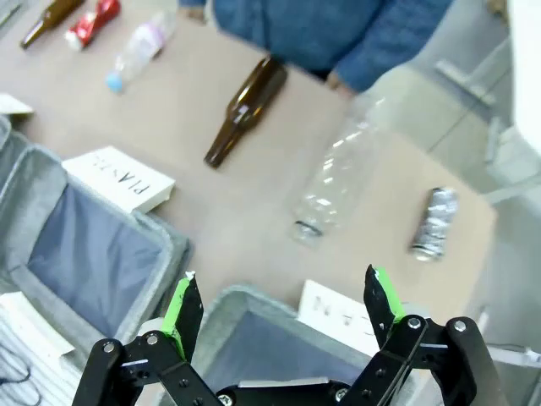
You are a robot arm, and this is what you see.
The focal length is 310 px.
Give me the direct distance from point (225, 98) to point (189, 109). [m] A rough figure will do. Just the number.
0.06
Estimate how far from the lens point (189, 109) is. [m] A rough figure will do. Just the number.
0.47
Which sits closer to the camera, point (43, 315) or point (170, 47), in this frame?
point (43, 315)
